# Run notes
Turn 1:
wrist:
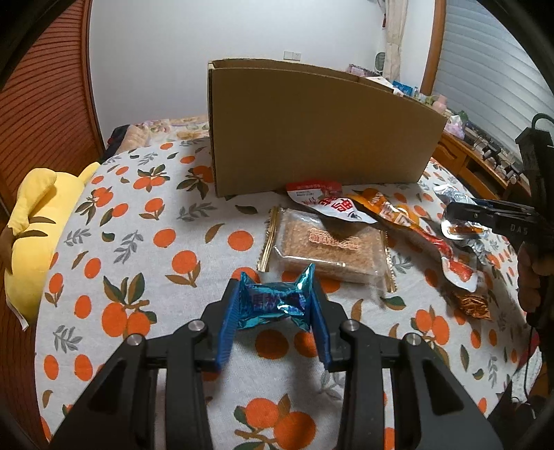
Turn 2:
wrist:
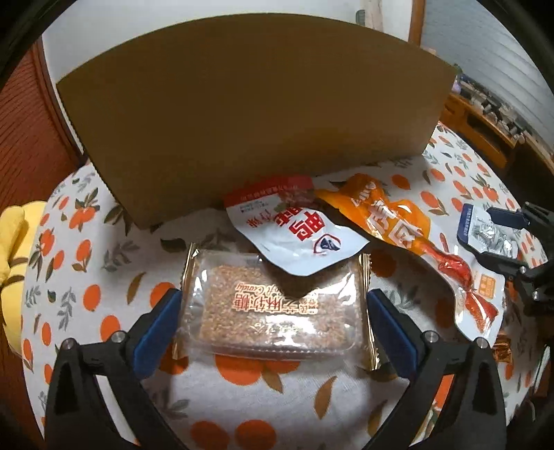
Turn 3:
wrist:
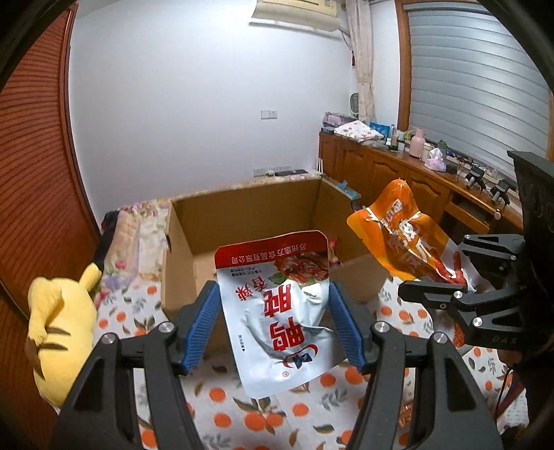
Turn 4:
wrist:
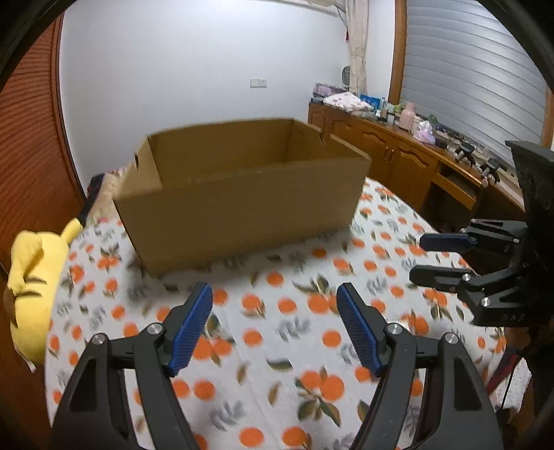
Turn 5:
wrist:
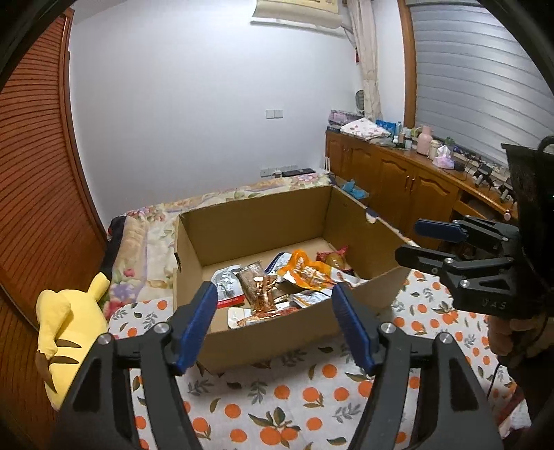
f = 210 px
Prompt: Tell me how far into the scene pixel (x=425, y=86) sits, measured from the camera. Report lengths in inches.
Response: 45.7 in

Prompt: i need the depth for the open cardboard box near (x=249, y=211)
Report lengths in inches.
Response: 15.0 in

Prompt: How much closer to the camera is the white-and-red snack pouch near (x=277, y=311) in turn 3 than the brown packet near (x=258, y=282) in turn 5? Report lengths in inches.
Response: 8.4 in

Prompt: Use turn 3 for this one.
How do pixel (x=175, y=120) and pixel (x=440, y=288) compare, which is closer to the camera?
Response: pixel (x=440, y=288)

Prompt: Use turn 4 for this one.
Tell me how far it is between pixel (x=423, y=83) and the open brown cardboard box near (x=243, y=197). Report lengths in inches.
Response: 77.5 in

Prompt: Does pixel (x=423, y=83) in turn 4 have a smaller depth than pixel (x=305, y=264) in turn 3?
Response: no

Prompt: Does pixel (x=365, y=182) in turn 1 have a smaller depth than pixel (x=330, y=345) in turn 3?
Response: no

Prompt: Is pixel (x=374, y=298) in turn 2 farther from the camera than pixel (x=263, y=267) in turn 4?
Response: no

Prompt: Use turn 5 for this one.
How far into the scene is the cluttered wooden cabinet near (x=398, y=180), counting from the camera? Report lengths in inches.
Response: 54.2 in

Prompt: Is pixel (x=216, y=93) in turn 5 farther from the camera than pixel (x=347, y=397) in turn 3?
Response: yes

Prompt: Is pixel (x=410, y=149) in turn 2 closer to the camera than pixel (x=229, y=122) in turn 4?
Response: yes

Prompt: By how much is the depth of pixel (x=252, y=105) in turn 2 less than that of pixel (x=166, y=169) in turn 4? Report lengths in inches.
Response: 10.5 in

